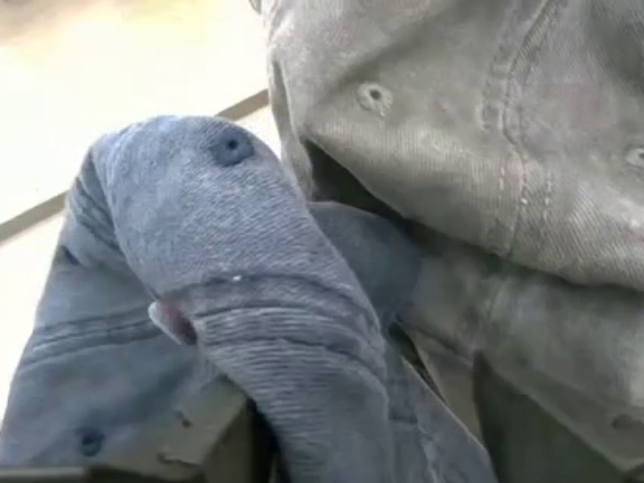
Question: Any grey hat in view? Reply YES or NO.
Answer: YES

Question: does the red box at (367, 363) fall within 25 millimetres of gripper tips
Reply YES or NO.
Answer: not found

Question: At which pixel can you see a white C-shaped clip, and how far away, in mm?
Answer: not in this picture

